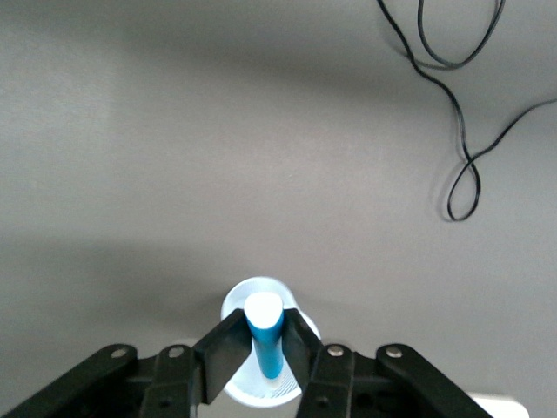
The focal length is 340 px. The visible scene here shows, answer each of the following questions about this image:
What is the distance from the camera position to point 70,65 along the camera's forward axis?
33.1 centimetres

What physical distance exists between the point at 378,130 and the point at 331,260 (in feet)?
0.517

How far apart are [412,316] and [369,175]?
0.591ft

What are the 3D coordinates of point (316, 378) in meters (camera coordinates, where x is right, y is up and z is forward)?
(0.010, -0.049, 0.097)

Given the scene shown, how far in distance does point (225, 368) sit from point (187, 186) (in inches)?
10.63

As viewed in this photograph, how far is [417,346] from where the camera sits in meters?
0.411

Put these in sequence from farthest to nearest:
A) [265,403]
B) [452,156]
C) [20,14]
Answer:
[452,156]
[20,14]
[265,403]

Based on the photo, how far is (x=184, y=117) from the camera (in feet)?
1.149

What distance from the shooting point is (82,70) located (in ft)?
1.090

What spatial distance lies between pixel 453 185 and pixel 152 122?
34.2cm

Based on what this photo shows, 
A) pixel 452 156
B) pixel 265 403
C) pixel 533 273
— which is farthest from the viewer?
pixel 533 273

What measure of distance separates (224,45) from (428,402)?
0.357m

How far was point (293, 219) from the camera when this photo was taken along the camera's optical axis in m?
0.376

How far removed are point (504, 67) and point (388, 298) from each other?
30.7 cm

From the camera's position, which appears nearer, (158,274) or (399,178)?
(158,274)

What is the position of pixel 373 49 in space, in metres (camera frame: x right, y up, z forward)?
(0.103, 0.179, 0.373)

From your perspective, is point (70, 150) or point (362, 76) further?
point (362, 76)

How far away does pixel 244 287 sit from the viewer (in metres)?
0.367

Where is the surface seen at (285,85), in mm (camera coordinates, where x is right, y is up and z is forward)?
(5, 134, 362)

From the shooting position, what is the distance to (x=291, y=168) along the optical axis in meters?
0.371

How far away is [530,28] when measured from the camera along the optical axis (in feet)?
1.300

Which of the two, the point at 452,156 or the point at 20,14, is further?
the point at 452,156

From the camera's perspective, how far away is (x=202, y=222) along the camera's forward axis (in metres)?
0.362
